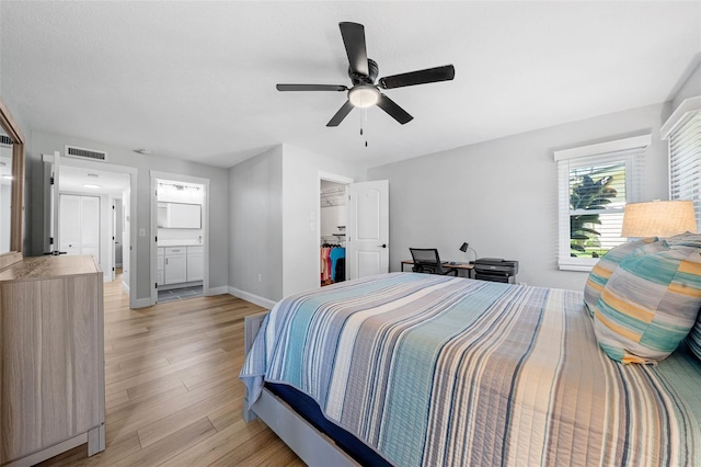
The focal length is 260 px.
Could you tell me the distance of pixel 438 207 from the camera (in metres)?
4.04

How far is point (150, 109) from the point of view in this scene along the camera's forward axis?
2.58m

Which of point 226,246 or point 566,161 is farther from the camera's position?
point 226,246

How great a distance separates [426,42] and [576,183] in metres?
2.59

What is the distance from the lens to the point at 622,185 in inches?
109

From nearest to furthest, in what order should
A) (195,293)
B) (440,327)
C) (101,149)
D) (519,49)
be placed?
(440,327), (519,49), (101,149), (195,293)

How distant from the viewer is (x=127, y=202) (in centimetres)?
487

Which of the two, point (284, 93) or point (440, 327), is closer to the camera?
point (440, 327)

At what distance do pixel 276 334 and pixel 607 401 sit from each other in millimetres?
1324

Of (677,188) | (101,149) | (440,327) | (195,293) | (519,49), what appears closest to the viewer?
(440,327)

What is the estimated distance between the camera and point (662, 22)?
61.9 inches

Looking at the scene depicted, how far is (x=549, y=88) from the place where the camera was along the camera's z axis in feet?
7.46

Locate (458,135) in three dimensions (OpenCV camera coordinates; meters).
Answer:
(1.42, -1.29, 3.36)

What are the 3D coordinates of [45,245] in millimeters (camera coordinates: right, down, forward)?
(-3683, 139, 3090)

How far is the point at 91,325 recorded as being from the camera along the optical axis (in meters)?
1.34

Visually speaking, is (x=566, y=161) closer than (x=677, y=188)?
No

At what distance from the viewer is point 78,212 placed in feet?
19.5

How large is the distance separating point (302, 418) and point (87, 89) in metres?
3.15

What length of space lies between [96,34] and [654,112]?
15.5 ft

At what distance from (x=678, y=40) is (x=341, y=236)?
4.86 m

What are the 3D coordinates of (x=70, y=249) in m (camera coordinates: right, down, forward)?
(-6.34, 0.36, 5.80)

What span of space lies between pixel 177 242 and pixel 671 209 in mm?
7688

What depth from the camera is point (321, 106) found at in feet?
8.43
